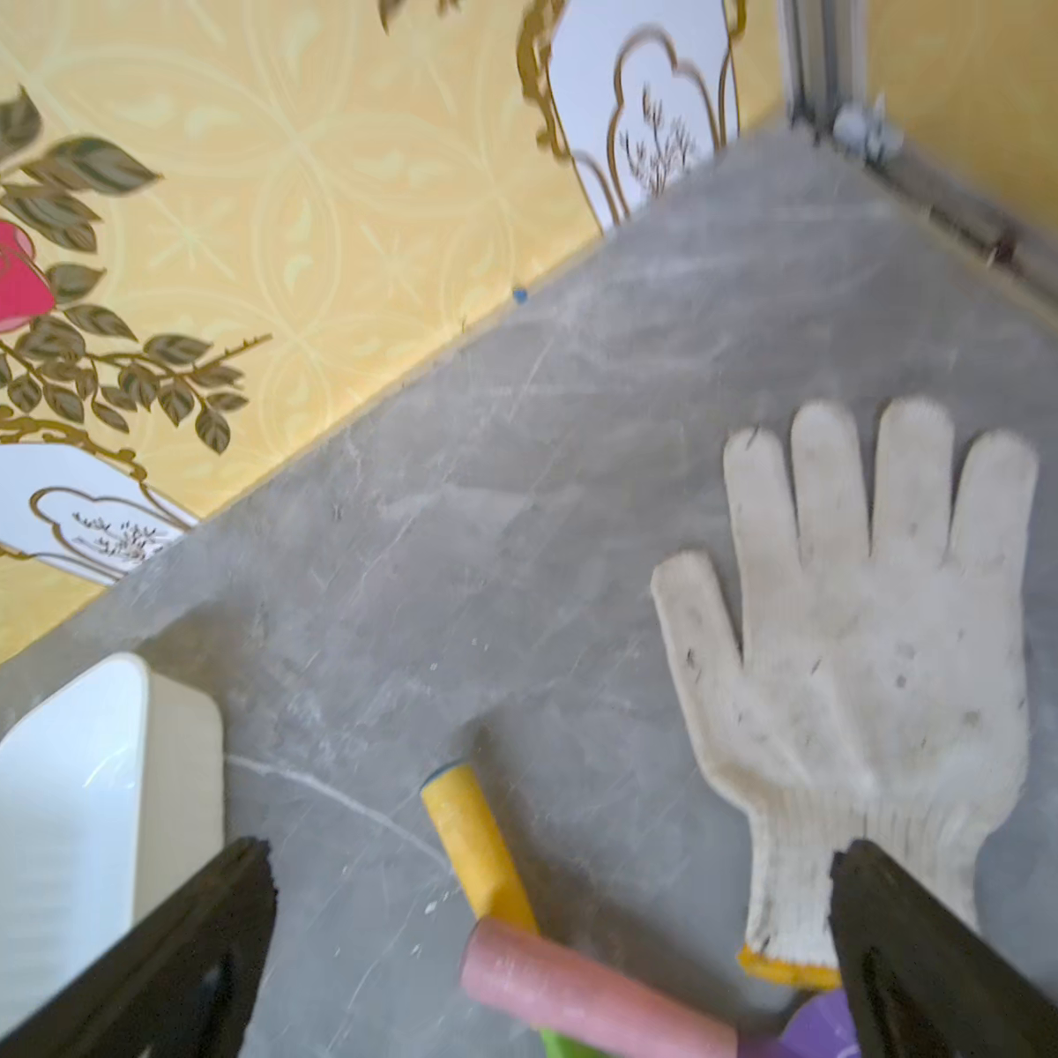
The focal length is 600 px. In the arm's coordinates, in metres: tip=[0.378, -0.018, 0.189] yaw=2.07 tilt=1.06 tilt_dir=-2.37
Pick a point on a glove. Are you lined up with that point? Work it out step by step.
Glove: at (860, 714)
Where the gripper would land if it went straight down: (730, 894)
Error right in the image ≈ 0.060 m
Error up in the image ≈ 0.058 m
Image right, in the arm's axes = (cos(yaw), sin(yaw)) = (cos(2.07), sin(2.07)) = (-0.479, 0.878)
Image up, in the arm's axes = (-sin(yaw), cos(yaw)) = (-0.878, -0.479)
Move = error right × image right + error up × image up = 0.060 × (-0.479, 0.878) + 0.058 × (-0.878, -0.479) = (-0.080, 0.025) m
Target = tip + move = (0.378, -0.018) + (-0.080, 0.025) = (0.298, 0.007) m
Distance to move = √((-0.080)² + 0.025²) = 0.084 m
Lined up (within 0.02 m)? 0.084 ≥ 0.02, so no
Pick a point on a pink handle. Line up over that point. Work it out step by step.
Pink handle: at (532, 979)
Where the gripper would land if it went straight down: (730, 894)
Error right in the image ≈ -0.068 m
Error up in the image ≈ -0.027 m
Image right, in the arm's axes = (cos(yaw), sin(yaw)) = (cos(2.07), sin(2.07)) = (-0.479, 0.878)
Image up, in the arm's axes = (-sin(yaw), cos(yaw)) = (-0.878, -0.479)
Move = error right × image right + error up × image up = -0.068 × (-0.479, 0.878) + (-0.027) × (-0.878, -0.479) = (0.056, -0.047) m
Target = tip + move = (0.378, -0.018) + (0.056, -0.047) = (0.434, -0.065) m
Distance to move = √(0.056² + (-0.047)²) = 0.073 m
Lined up before moving (within 0.02 m)? 0.073 ≥ 0.02, so no
